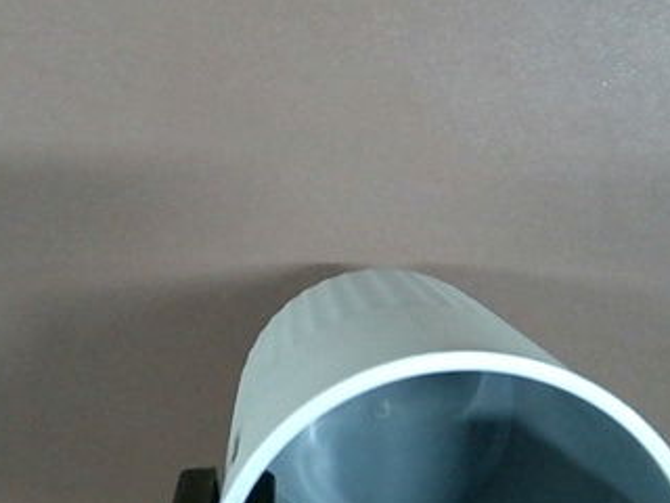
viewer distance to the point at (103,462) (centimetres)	23.9
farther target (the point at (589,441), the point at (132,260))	point at (132,260)
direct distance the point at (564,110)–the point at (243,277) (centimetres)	10.2
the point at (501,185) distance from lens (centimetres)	23.3
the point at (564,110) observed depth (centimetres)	23.0
